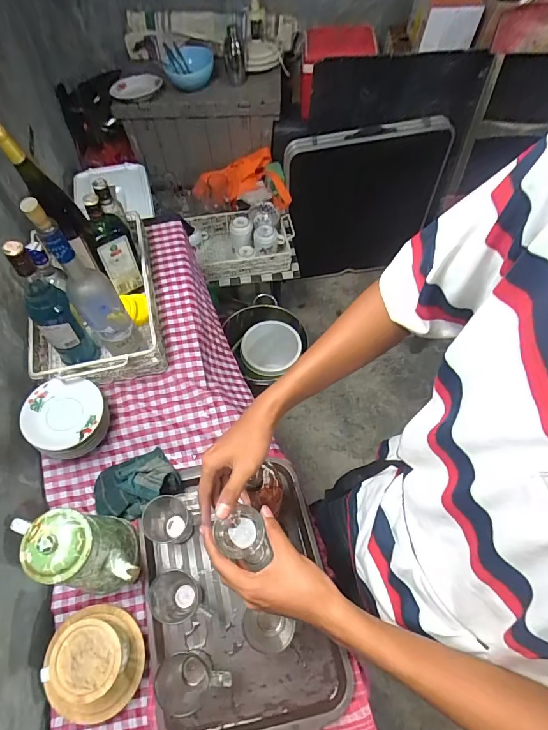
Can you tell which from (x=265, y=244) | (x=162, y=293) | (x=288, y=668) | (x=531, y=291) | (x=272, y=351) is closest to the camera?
(x=531, y=291)

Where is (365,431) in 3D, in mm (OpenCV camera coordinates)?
(364, 281, 1573)

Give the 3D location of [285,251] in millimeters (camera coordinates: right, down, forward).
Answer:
(33, -392, 1435)

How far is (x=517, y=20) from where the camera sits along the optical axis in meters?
1.353

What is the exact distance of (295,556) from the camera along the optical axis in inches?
14.81

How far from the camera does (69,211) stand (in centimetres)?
81.6

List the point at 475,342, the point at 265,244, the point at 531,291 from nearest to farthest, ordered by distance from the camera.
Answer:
the point at 531,291, the point at 475,342, the point at 265,244

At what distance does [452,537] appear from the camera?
32.3 centimetres

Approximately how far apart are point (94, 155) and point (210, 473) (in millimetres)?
1629

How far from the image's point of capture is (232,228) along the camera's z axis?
4.611 ft

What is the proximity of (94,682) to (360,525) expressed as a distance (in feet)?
1.410

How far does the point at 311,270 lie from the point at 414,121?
659mm

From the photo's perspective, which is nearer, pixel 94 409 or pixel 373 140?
pixel 94 409

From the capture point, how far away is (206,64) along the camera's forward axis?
5.026ft

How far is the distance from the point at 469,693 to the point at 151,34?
1.863m

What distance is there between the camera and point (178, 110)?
1.439 meters

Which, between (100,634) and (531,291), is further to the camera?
(100,634)

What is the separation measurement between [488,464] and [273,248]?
1.232 metres

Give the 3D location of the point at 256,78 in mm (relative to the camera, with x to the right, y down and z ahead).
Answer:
(-78, -1043, 1564)

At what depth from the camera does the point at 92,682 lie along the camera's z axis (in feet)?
1.506

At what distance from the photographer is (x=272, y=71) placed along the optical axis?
1.572 meters

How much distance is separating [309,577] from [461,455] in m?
0.185
